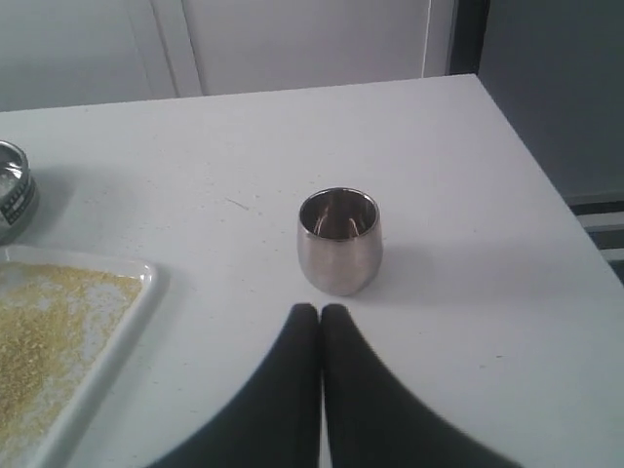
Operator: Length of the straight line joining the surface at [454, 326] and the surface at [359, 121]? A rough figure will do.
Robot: 330 mm
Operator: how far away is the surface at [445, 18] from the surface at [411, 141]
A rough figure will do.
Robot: 358 mm
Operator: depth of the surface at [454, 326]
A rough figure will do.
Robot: 385 mm
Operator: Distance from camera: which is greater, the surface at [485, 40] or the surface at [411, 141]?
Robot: The surface at [485, 40]
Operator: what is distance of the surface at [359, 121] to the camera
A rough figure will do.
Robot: 633 mm
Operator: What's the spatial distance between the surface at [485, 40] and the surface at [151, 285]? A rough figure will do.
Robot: 709 mm
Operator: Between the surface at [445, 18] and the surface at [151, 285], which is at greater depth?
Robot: The surface at [445, 18]
